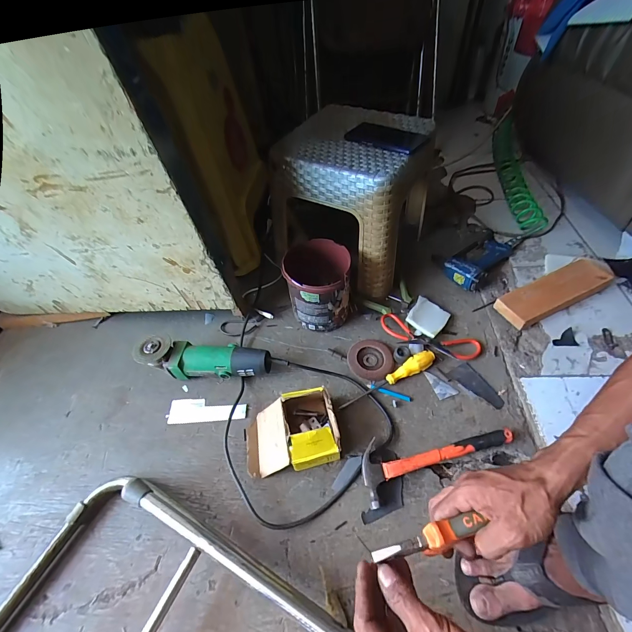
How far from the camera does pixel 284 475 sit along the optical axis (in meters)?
0.528

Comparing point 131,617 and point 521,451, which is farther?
point 521,451

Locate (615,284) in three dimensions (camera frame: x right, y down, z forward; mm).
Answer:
(672, -72, 699)

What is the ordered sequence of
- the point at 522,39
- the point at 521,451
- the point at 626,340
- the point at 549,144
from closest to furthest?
the point at 521,451 < the point at 626,340 < the point at 549,144 < the point at 522,39

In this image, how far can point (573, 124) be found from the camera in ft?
2.861

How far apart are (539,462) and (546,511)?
0.155ft

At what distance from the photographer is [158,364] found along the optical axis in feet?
2.027

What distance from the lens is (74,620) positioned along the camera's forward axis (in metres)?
0.440

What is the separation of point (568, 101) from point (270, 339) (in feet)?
3.556

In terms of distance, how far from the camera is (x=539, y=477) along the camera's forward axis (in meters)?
0.315

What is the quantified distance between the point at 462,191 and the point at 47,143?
1.028 m

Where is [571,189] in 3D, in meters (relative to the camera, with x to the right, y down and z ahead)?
(0.748, -0.369, 0.909)

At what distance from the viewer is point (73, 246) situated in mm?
564

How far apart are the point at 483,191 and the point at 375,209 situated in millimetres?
614

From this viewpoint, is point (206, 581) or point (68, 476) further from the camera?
point (68, 476)

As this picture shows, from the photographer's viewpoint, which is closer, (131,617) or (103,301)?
(131,617)

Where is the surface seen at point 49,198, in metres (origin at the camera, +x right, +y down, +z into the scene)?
(-0.413, -0.182, 0.483)

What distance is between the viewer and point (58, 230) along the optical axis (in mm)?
535

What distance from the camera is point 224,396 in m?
0.624

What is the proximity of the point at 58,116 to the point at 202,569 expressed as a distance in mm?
642

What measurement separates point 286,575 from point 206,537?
0.129 metres

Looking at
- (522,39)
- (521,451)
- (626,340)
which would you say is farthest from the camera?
(522,39)

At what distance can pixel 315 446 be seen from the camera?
489 millimetres
